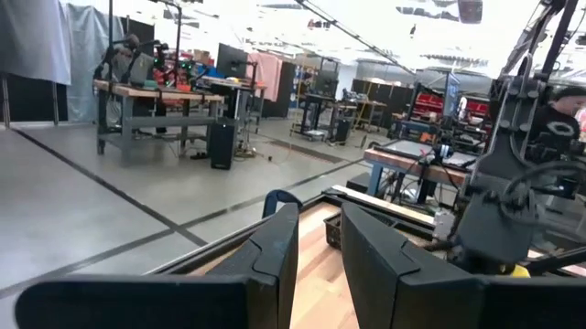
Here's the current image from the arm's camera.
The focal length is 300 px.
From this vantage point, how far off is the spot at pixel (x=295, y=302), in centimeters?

44.9

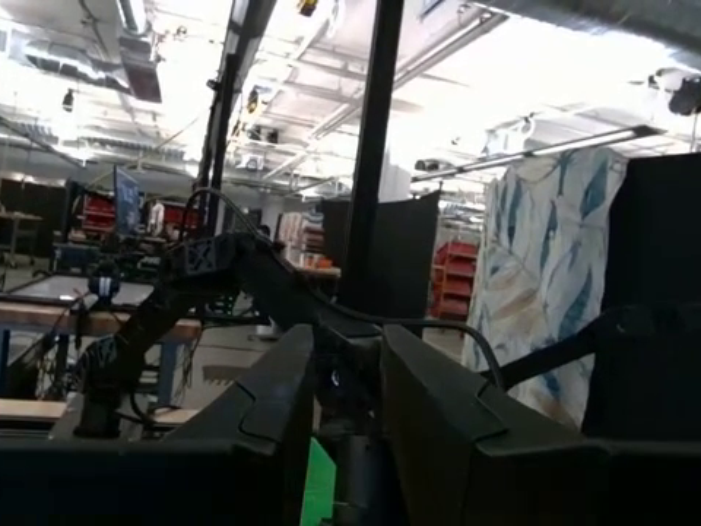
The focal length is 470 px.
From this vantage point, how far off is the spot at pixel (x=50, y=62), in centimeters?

453.0

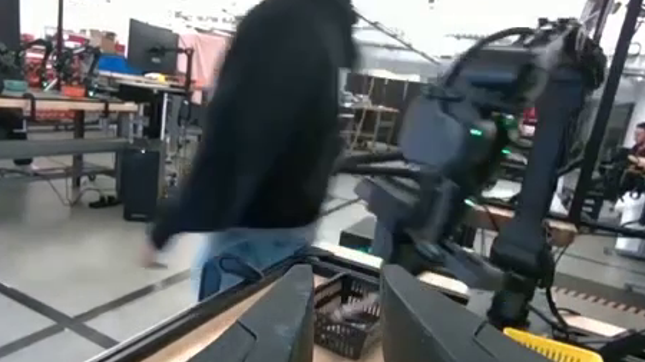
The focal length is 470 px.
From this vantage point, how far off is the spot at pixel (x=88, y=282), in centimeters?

256.2

